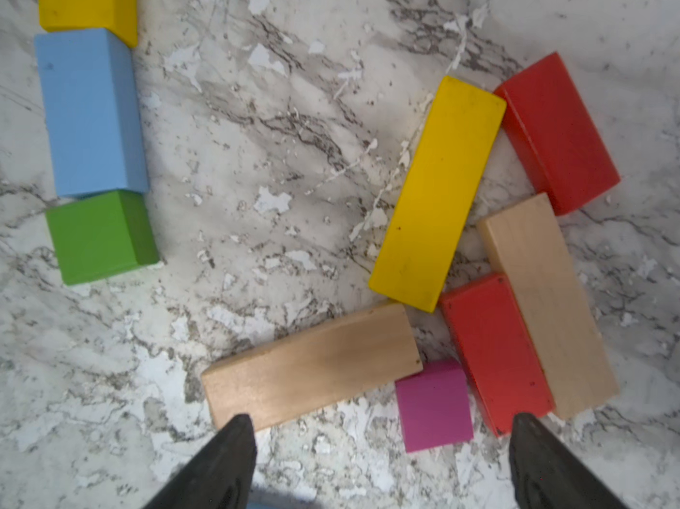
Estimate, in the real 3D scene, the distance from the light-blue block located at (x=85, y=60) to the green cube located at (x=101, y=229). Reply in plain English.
In the real scene, the light-blue block located at (x=85, y=60) and the green cube located at (x=101, y=229) are separated by 63 mm, point to point.
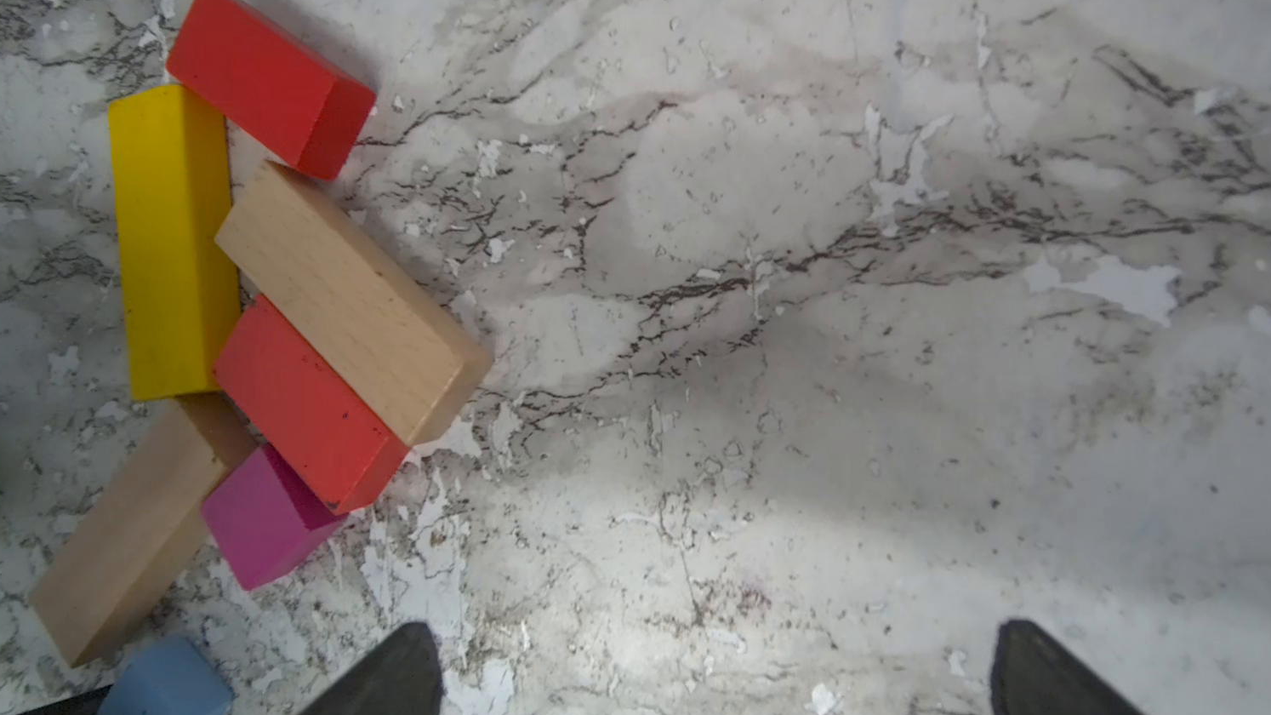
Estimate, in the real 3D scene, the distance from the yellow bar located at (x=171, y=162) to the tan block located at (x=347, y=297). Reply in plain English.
In the real scene, the yellow bar located at (x=171, y=162) and the tan block located at (x=347, y=297) are separated by 78 mm, point to point.
